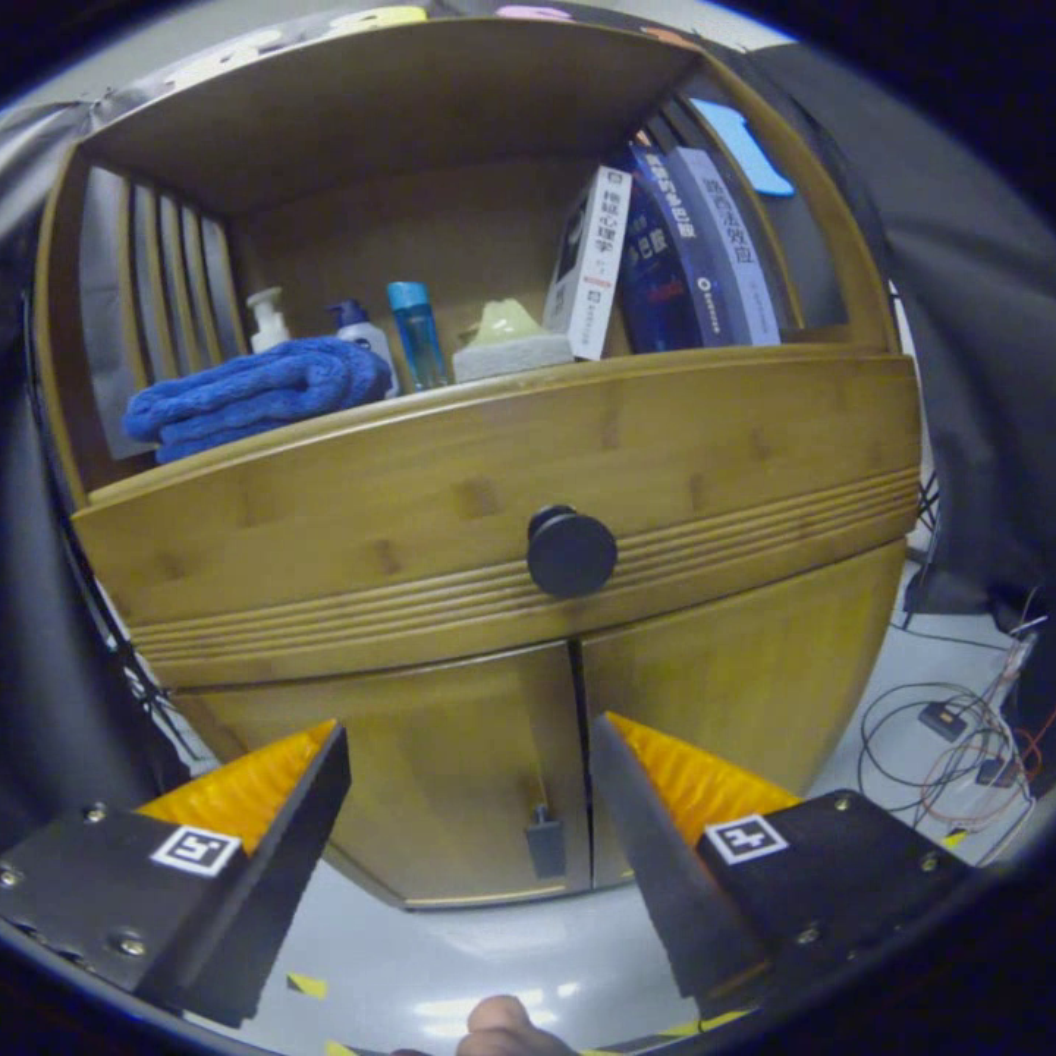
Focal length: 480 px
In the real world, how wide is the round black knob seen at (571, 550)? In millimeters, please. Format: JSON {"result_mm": 40}
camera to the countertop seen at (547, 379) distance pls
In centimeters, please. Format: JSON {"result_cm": 20.7}
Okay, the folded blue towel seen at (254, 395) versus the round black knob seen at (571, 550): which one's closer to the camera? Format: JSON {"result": "round black knob"}
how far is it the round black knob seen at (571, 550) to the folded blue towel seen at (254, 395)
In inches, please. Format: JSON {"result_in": 8.4}
